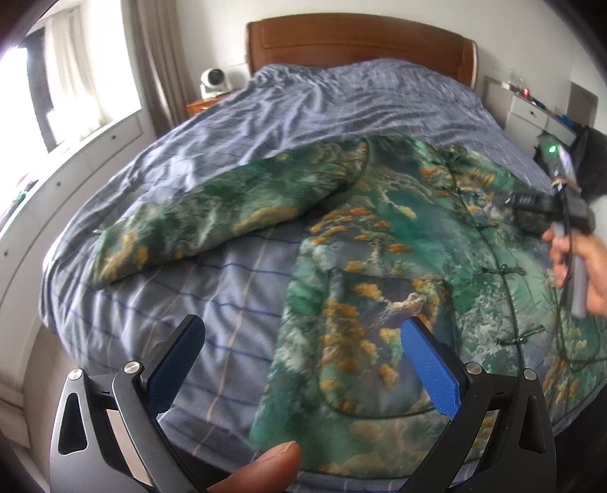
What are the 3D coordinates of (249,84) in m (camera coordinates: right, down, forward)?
(-0.309, -0.985, 1.102)

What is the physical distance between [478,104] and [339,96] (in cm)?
90.0

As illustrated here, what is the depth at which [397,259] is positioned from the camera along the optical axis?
0.842 feet

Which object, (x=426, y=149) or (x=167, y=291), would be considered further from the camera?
(x=426, y=149)

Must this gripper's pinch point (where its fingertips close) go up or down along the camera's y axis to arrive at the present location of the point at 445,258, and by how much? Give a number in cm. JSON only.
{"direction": "up", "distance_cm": 2.7}

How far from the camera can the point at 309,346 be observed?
19.5cm

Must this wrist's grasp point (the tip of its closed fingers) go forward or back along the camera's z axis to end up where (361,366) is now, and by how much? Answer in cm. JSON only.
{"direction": "forward", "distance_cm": 5.1}

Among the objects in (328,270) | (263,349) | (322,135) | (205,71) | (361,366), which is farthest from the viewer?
(205,71)

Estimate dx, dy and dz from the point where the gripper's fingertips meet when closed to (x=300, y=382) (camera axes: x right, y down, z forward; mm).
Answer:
(-2, 71, 41)

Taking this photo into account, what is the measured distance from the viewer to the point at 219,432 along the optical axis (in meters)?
0.156

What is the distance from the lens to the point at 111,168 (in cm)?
127.8

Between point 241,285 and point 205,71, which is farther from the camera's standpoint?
point 205,71

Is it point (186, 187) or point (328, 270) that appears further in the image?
point (186, 187)

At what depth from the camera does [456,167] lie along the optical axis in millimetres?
421

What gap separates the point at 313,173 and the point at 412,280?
232 millimetres

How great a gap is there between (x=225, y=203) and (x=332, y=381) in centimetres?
27.1

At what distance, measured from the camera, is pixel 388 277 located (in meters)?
0.241

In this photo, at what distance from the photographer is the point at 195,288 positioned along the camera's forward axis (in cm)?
27.5

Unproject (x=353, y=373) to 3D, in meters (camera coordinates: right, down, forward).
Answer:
(0.043, 0.103, 0.178)

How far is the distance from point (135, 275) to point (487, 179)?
2.251 ft

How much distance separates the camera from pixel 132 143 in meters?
1.420

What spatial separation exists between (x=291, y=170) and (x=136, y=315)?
32.2cm

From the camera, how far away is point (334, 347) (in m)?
0.193

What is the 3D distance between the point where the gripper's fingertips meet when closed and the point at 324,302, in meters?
0.097

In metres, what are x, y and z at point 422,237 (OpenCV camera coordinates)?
(0.157, -0.019, 0.280)

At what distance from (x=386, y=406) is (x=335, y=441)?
5.1cm

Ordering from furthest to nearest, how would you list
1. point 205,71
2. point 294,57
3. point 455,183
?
point 205,71, point 294,57, point 455,183
